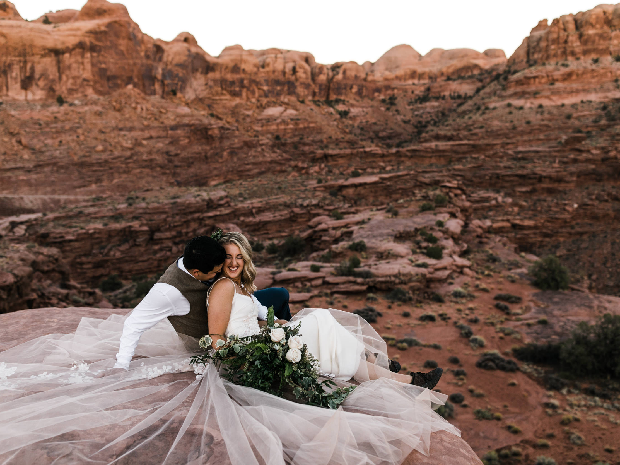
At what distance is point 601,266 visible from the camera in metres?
21.6

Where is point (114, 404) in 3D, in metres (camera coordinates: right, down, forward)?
(-1.46, 1.29, 2.55)

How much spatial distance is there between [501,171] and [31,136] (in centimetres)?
4676

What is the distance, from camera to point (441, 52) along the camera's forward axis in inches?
2686

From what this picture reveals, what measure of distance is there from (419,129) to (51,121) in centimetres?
4928

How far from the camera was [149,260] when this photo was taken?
25.9 meters

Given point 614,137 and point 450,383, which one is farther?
point 614,137

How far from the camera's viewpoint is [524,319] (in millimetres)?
11926

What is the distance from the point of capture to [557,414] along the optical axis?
714 centimetres

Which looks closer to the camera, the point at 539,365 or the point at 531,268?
the point at 539,365

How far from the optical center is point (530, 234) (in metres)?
26.7

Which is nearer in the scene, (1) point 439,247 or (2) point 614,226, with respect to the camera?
(1) point 439,247

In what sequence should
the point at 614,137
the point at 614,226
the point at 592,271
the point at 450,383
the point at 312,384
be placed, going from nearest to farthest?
the point at 312,384 → the point at 450,383 → the point at 592,271 → the point at 614,226 → the point at 614,137

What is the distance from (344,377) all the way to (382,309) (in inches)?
376

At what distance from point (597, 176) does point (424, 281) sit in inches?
1059

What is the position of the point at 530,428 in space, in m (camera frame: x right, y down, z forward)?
(4.43, 3.92, 6.74)

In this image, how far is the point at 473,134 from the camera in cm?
3978

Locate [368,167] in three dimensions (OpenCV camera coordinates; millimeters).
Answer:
(7193, -7972, 41252)

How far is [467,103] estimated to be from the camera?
49261 millimetres

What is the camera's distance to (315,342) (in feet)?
10.6

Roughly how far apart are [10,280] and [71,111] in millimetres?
31761

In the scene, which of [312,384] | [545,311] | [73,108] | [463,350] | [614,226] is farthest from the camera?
[73,108]

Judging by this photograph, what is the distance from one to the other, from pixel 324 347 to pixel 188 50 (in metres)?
54.1
